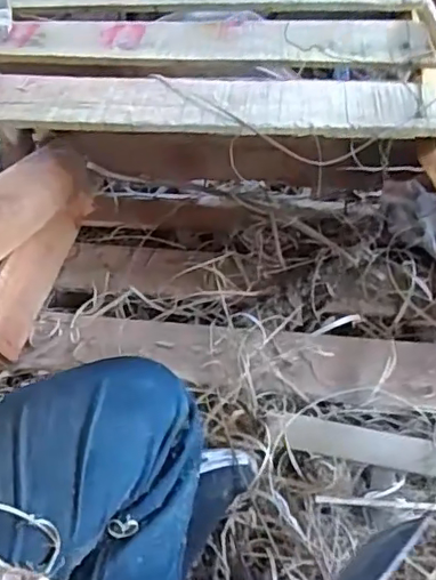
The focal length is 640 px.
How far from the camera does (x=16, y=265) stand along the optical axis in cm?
71.3

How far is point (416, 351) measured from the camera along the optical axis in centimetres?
71.0

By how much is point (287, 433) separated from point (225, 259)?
0.759 ft

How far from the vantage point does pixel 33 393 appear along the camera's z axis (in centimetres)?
49.4

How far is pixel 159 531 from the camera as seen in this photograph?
48.1 centimetres

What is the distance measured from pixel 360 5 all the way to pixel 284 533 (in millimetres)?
516

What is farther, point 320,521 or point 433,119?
point 320,521

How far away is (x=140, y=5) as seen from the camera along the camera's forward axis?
63.5 centimetres

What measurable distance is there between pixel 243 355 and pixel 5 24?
1.342 feet

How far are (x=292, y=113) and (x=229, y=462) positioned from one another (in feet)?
1.086

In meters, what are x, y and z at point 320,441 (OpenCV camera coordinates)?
(0.099, 0.150, 0.659)

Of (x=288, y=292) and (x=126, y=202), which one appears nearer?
(x=288, y=292)

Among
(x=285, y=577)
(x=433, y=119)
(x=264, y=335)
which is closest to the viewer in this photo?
(x=433, y=119)

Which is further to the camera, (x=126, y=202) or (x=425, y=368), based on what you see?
(x=126, y=202)

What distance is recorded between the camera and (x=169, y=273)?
2.528 ft

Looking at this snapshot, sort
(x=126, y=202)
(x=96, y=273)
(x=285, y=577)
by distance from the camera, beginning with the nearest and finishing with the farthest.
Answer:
(x=285, y=577) < (x=96, y=273) < (x=126, y=202)

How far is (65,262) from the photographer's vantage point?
790mm

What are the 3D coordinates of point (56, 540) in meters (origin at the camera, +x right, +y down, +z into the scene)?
(-0.110, 0.169, 0.432)

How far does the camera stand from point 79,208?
0.821 meters

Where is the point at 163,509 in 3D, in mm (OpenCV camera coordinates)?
(-42, 164, 486)

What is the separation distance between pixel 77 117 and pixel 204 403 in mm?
340

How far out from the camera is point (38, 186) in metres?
0.755

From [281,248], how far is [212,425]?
24.2 cm
